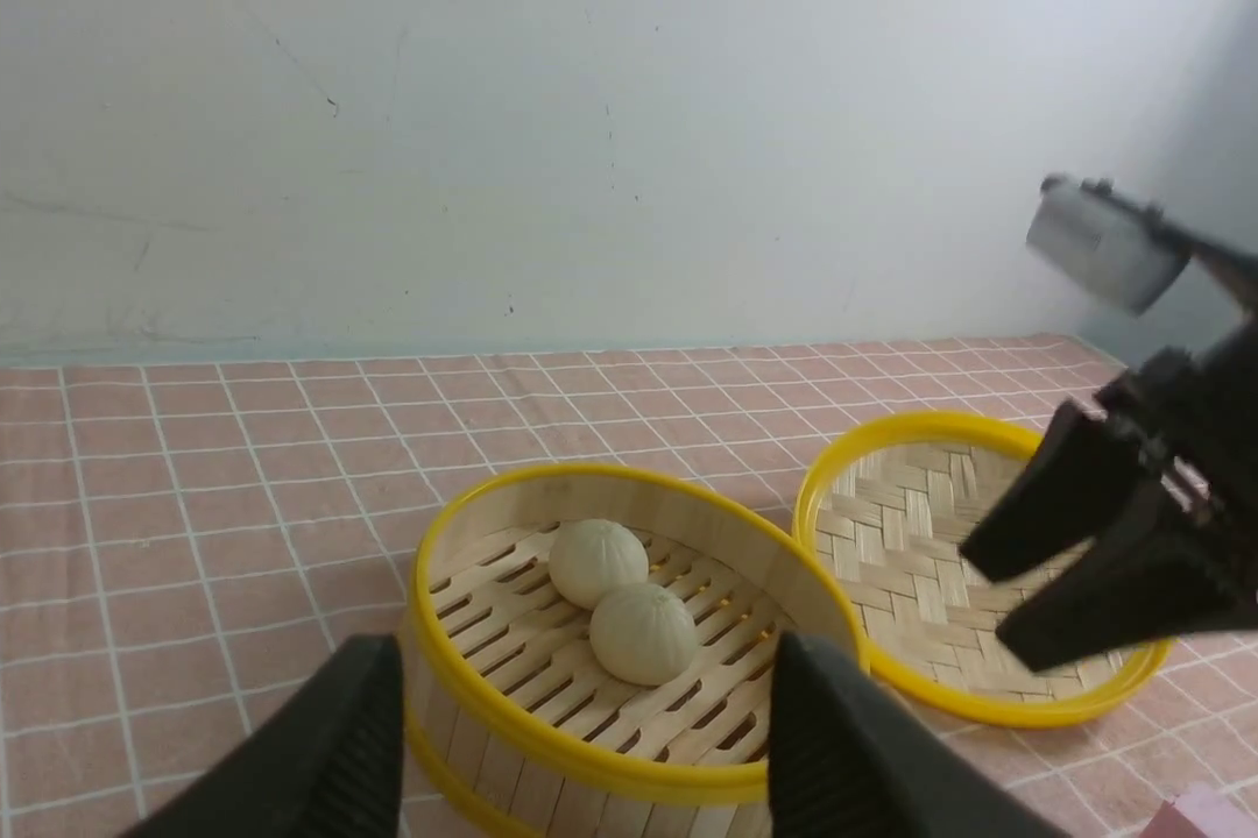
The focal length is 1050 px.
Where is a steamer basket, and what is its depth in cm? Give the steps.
Position in the image: (911, 475)
Edges: (874, 421), (1061, 724)
Span in pixels = sqrt((1061 - 874)^2 + (724 - 421)^2) = 356 px
Real span ≈ 20.6 cm
Depth = focal length * real span / span in pixels = 1050 * 20.6 / 356 = 60.8 cm
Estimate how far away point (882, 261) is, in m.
0.944
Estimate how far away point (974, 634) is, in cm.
60.8
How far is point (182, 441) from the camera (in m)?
0.613
